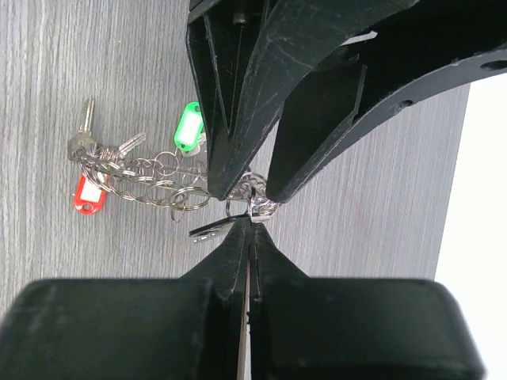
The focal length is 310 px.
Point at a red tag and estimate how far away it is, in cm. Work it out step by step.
Pixel: (89, 195)
Edge pixels: (76, 192), (103, 201)
Apparent size = sqrt((103 - 76)**2 + (201 - 192)**2) = 28 px
Actual size ~ 2.2 cm
Depth = focal length * actual size / apparent size = 310 * 2.2 / 28 = 24.4 cm
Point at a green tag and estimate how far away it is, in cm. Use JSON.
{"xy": [189, 126], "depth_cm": 29.4}
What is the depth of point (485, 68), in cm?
9.1
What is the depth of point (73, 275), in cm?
26.2
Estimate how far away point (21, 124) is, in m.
0.228
